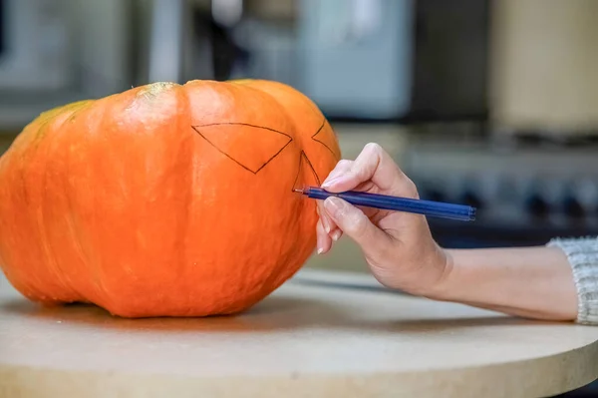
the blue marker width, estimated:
0.4 in
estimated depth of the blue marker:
36.1 in
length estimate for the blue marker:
5.5 in
